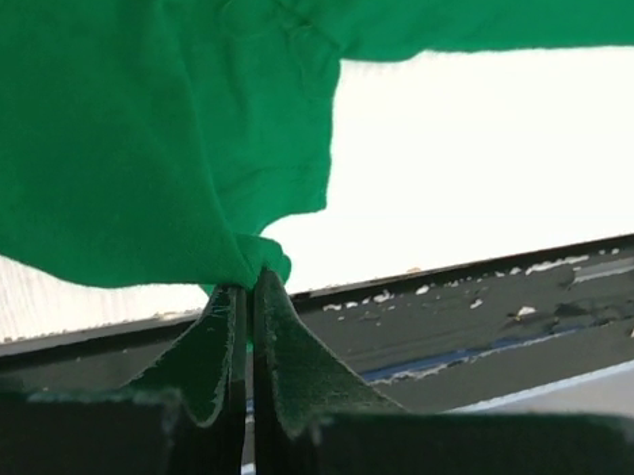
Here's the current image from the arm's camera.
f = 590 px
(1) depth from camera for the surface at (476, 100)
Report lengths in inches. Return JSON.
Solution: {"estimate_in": 10}
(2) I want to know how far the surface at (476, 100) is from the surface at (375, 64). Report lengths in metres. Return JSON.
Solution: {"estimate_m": 0.05}
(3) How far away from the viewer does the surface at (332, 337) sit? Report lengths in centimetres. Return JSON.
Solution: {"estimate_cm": 32}
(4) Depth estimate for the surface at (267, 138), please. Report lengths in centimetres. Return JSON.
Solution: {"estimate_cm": 22}
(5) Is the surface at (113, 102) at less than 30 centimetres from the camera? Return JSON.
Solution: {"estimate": true}
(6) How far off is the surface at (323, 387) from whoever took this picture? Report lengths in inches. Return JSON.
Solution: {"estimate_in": 3}
